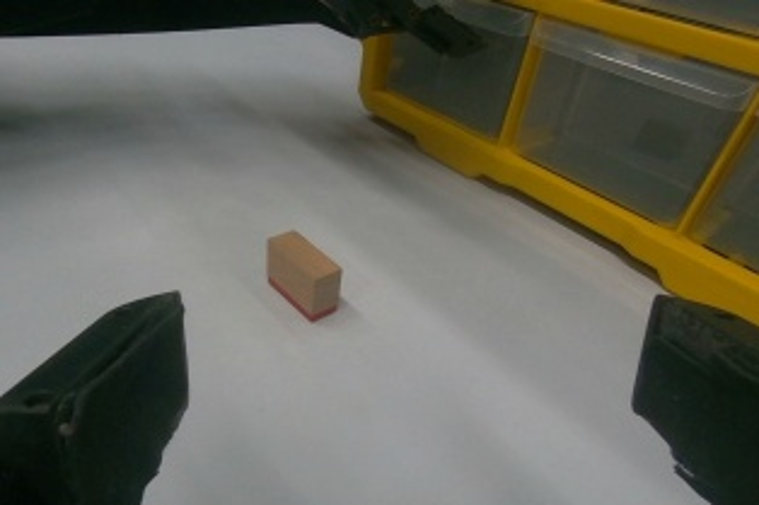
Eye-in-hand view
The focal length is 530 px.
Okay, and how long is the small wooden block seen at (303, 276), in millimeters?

42 millimeters

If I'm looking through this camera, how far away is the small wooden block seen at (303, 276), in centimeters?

22 centimeters

